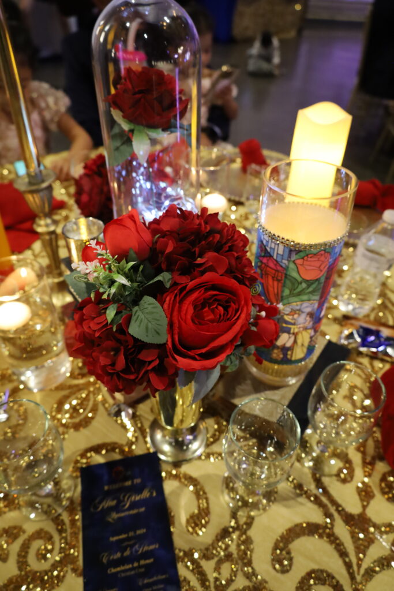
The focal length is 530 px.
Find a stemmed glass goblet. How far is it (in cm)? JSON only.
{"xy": [340, 414], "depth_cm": 54.6}
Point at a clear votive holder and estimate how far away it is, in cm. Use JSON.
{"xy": [213, 179], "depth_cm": 79.7}
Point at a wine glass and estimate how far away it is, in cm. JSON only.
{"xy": [257, 452], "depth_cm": 52.7}
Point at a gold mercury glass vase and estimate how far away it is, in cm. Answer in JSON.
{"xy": [177, 425], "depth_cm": 53.6}
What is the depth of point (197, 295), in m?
0.401
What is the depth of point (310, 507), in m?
0.521
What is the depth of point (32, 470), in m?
0.508
